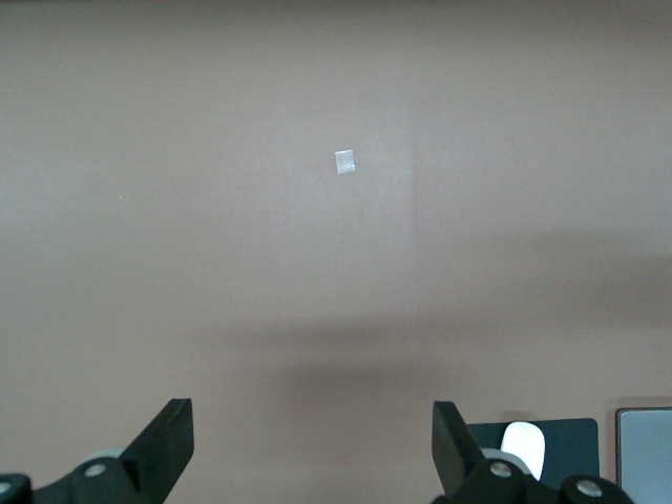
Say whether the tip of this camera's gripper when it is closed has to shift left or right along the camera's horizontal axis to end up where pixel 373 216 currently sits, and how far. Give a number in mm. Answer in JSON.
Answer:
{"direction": "right", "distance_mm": 57}

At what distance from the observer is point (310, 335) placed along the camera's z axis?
1.897ft

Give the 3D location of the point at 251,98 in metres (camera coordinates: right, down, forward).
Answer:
(-0.121, -0.218, 0.558)

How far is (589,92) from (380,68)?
0.28m

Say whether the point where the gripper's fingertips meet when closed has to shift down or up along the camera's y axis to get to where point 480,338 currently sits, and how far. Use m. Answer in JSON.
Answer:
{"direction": "down", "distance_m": 0.053}

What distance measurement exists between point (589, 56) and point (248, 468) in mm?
747

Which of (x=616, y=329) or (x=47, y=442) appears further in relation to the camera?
(x=47, y=442)

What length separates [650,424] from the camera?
557mm

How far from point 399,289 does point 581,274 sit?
250mm

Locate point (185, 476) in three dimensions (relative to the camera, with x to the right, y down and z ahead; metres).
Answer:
(-0.229, 0.327, 0.600)

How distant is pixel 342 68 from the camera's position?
1.806 ft

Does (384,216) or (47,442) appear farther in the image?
(47,442)

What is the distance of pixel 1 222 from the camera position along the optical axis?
0.59 m

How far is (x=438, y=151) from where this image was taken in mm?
553

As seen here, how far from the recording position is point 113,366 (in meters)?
0.59

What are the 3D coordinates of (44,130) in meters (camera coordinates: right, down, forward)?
(-0.419, -0.179, 0.574)

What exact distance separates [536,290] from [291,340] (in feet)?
1.15

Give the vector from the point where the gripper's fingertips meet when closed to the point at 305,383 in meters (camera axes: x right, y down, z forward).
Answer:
(-0.039, 0.120, 0.420)

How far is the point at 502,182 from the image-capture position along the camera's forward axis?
1.813ft

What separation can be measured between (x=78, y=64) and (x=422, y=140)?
49.2 centimetres

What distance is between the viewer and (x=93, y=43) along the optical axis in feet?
1.84

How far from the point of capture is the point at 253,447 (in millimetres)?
594

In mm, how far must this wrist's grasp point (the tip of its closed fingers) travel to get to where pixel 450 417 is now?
58

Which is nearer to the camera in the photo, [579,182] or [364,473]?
[579,182]

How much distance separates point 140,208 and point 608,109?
0.66 metres
